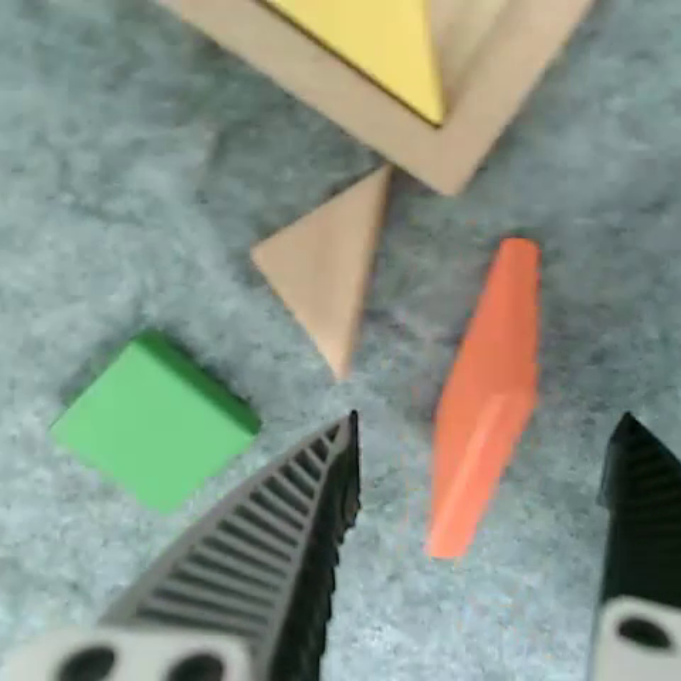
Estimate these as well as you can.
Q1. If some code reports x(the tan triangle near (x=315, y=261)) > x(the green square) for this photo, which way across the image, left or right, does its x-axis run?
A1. right

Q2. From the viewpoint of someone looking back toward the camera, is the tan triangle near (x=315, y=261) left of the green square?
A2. yes

